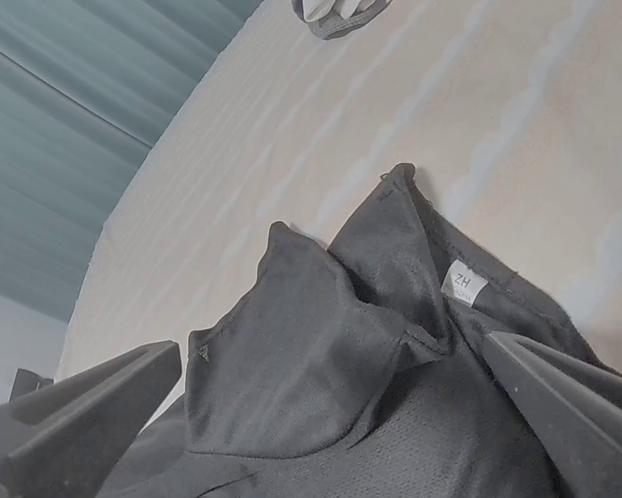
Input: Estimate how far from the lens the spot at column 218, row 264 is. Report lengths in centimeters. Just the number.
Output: 32.6
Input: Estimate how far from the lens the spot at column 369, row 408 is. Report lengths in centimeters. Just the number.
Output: 13.0
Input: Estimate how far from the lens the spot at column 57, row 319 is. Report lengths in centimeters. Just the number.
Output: 214.7
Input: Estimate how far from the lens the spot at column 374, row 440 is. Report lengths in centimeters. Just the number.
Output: 12.8
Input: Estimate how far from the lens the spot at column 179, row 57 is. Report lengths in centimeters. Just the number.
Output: 130.3
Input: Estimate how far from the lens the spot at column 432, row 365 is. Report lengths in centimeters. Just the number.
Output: 12.1
